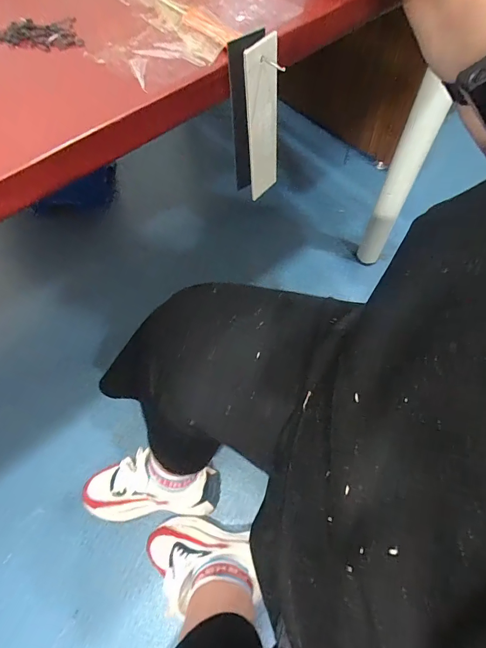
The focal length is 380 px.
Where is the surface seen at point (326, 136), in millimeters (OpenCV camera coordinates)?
(292, -653, 1266)

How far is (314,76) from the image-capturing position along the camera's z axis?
0.719 meters

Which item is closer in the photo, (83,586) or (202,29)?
(202,29)

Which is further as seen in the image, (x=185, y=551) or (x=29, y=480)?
(x=29, y=480)

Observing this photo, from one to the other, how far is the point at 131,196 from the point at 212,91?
0.952 m

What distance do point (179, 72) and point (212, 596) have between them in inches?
26.18

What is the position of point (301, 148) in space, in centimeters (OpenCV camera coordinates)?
(20.1, -60.6, 125.4)

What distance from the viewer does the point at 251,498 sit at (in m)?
0.815

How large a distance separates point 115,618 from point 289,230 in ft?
3.390

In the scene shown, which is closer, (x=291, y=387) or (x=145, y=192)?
(x=291, y=387)

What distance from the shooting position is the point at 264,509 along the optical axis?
386mm

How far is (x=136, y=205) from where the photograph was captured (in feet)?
3.746

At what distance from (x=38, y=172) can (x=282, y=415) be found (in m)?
0.320

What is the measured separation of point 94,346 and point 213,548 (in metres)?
0.606

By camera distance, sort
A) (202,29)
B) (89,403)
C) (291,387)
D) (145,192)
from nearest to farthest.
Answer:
(202,29)
(291,387)
(89,403)
(145,192)

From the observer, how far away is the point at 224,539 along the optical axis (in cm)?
72.0

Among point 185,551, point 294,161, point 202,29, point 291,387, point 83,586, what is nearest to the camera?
point 202,29

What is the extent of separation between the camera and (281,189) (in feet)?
3.876

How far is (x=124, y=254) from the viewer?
116.4 cm

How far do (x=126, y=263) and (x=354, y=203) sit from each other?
742mm

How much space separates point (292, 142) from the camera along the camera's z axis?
49.39 inches

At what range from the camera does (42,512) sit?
82.3cm

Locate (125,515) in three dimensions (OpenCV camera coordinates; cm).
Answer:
(-22.8, 37.3, 76.4)
